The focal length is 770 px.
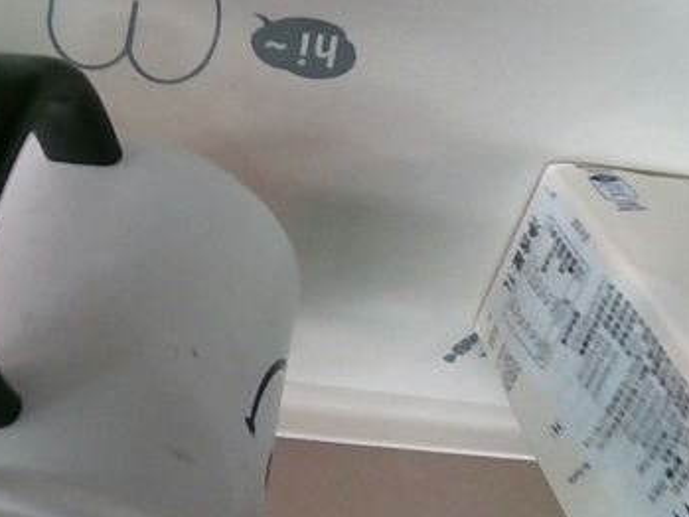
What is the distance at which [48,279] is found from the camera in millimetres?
125

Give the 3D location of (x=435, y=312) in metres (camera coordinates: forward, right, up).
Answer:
(0.268, 0.031, -0.019)

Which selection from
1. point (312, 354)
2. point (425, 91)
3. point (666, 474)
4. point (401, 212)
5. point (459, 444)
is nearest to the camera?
point (666, 474)

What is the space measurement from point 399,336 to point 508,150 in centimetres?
7.8

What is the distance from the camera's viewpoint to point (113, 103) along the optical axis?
0.658 feet

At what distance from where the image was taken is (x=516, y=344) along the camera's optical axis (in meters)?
0.245

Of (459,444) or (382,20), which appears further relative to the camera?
(459,444)

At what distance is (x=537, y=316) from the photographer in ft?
0.765

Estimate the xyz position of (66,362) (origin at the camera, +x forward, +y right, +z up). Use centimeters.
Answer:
(11.7, -4.4, -1.6)

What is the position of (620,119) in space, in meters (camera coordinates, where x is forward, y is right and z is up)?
(0.230, 0.080, 0.040)

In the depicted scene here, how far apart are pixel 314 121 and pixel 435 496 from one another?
0.643 ft

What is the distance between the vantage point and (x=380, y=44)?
0.203m

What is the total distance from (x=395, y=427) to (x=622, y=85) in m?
0.147

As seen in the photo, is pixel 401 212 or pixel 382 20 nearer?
pixel 382 20

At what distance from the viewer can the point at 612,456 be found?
0.665 ft

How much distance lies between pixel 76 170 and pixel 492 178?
0.440ft

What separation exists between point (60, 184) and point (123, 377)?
0.135ft

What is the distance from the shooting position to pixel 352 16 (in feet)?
0.648

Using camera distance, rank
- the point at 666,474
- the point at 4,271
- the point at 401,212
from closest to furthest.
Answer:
the point at 4,271
the point at 666,474
the point at 401,212

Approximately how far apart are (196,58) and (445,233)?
0.316 feet

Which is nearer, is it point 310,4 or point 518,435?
point 310,4

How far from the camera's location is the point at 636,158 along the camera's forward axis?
0.241 metres

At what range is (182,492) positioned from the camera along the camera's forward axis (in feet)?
0.392
